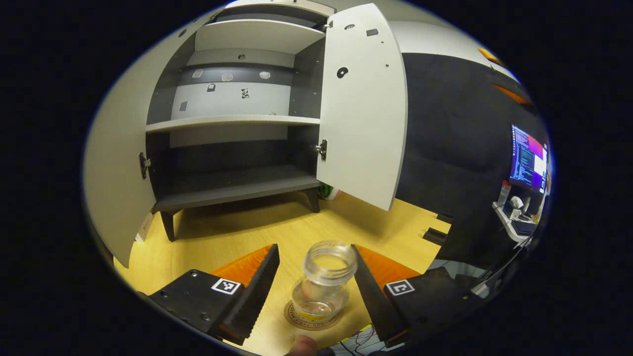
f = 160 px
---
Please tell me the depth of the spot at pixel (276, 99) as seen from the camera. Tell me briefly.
The depth is 560 mm.
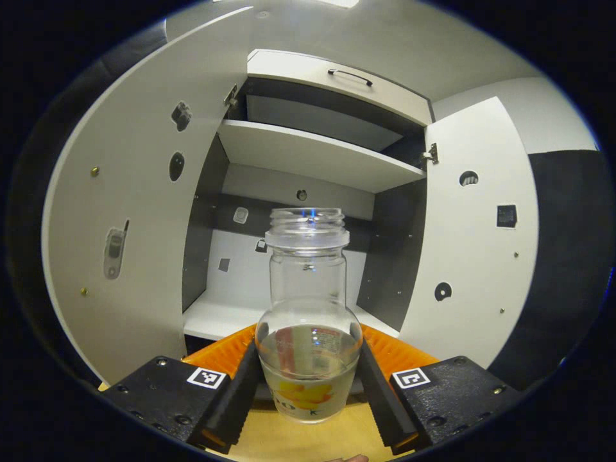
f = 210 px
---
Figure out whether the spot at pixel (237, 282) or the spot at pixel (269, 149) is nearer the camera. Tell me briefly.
It's the spot at pixel (269, 149).
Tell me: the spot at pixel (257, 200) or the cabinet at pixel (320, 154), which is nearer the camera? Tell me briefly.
It looks like the cabinet at pixel (320, 154) is nearer.
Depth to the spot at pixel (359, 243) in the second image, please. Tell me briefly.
Roughly 631 mm from the viewpoint.
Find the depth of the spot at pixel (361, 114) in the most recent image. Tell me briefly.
That's 429 mm.
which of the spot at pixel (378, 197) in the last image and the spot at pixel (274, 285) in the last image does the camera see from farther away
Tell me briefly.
Farther: the spot at pixel (378, 197) in the last image
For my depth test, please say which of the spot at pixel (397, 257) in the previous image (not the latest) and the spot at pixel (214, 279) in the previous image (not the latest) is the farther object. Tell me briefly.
The spot at pixel (397, 257) in the previous image (not the latest) is further away.
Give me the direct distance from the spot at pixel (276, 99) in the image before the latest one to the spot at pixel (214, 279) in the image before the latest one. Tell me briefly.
About 674 mm apart.
